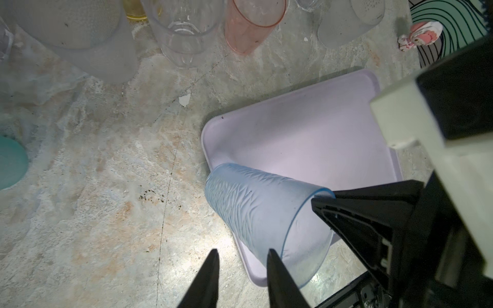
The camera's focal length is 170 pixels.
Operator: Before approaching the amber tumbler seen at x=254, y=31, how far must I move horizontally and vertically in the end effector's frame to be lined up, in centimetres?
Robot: It's 1.7 cm to the right and 12.3 cm up in the gripper's frame.
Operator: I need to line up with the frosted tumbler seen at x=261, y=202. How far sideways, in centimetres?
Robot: From here, 1.7 cm to the right.
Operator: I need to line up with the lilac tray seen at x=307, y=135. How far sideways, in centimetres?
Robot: From here, 12.1 cm to the right.
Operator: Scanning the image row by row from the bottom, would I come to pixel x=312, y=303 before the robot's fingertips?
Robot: Yes.
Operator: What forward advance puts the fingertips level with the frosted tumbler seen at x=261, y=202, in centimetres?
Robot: Still 5.6 cm.
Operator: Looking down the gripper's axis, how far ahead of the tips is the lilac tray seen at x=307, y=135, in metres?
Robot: 0.237 m.
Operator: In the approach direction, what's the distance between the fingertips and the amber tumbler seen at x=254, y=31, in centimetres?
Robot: It's 19.8 cm.
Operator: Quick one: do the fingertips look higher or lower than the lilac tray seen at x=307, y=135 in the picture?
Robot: In the picture, the fingertips appear lower than the lilac tray seen at x=307, y=135.
